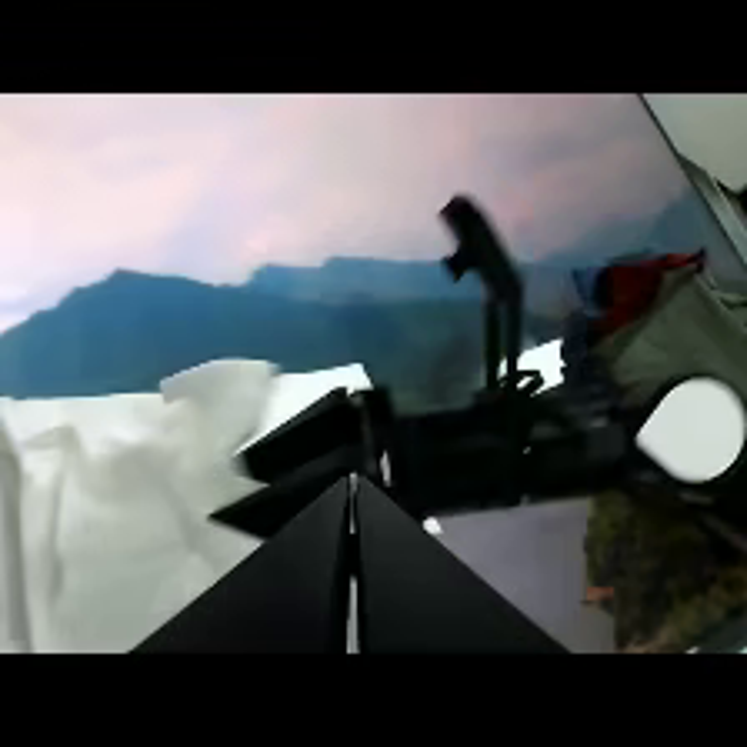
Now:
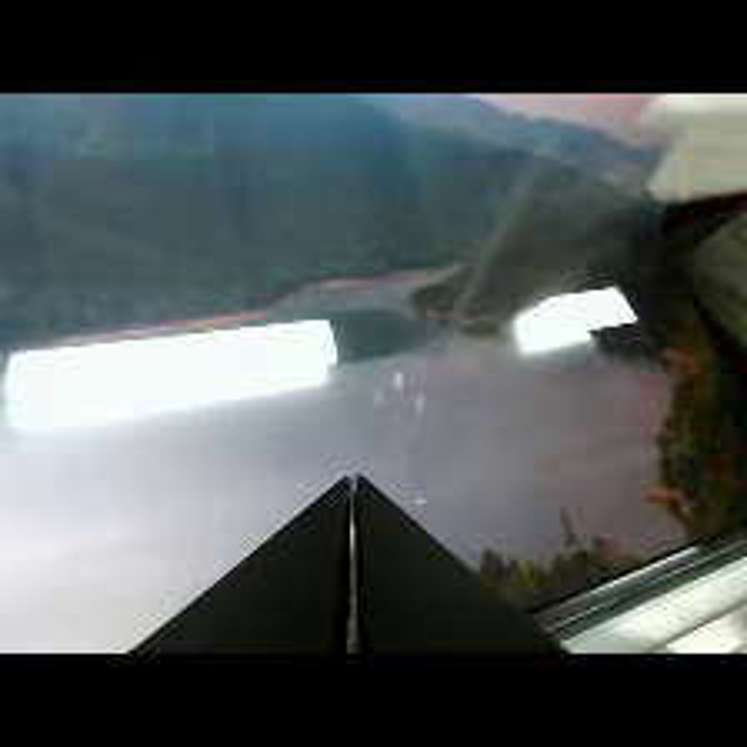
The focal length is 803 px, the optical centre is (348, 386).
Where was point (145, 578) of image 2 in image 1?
out of view
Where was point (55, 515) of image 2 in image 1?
out of view
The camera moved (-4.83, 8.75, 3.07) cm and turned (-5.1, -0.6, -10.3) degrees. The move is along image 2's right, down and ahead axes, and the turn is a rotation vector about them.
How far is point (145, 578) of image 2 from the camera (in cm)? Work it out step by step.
In image 1: out of view, so can't triangulate
Estimated depth ≈ 54.0 cm
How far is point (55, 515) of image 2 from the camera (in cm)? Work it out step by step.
In image 1: out of view, so can't triangulate
Estimated depth ≈ 52.1 cm
